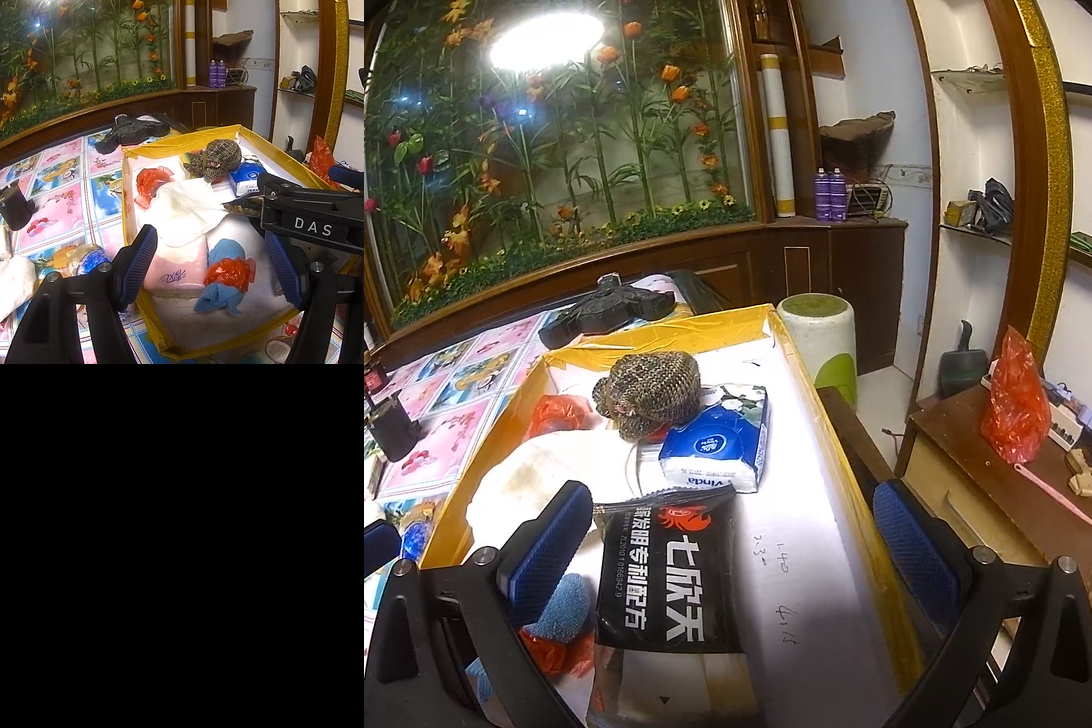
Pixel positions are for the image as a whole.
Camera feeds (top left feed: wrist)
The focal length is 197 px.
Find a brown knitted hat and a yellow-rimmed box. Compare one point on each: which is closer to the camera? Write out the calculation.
Brown knitted hat: pixel (217, 157), depth ~ 24.6 cm
Yellow-rimmed box: pixel (188, 144), depth ~ 35.9 cm
Compare the depths: 24.6 < 35.9
Closer to the camera: brown knitted hat
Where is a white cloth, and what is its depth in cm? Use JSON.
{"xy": [185, 206], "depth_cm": 21.1}
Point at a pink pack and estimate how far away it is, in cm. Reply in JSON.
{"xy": [176, 269], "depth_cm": 15.3}
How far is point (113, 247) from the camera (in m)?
0.199
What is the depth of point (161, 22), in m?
1.062
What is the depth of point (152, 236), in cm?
10.8
